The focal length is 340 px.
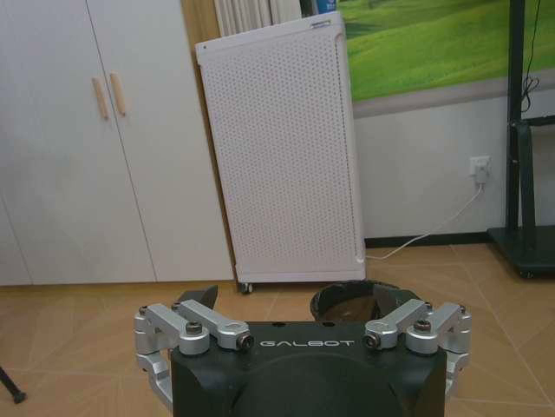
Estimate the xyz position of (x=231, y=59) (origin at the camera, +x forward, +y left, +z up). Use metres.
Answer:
(1.270, 0.174, 0.574)

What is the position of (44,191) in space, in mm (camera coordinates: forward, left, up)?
(1624, 1112, 107)

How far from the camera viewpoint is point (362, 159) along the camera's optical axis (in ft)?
5.593

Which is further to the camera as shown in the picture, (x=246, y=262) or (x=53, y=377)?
(x=246, y=262)

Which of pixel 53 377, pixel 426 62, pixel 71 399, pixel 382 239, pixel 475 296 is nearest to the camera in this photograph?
pixel 71 399

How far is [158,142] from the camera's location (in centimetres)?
142.0

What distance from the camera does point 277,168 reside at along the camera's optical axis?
1343 mm

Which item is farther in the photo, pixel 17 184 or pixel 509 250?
pixel 17 184

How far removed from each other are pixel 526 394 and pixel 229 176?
1.153 m

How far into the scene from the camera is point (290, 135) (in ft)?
4.244

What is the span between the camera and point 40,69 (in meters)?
1.447

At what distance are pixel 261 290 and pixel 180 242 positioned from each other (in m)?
0.421

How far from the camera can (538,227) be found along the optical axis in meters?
1.559

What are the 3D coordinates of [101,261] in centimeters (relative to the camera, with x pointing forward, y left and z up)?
(166.3, 85.7, -23.4)

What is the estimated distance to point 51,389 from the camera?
1093 mm

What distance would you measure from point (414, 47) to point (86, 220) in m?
1.717

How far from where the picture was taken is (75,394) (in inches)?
41.53

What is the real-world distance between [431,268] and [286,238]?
0.677 metres

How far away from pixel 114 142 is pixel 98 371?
35.52 inches

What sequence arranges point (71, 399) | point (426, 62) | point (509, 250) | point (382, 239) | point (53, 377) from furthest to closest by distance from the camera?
point (382, 239) → point (426, 62) → point (509, 250) → point (53, 377) → point (71, 399)

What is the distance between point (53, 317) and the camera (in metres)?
1.583

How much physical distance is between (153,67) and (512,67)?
1.431 metres
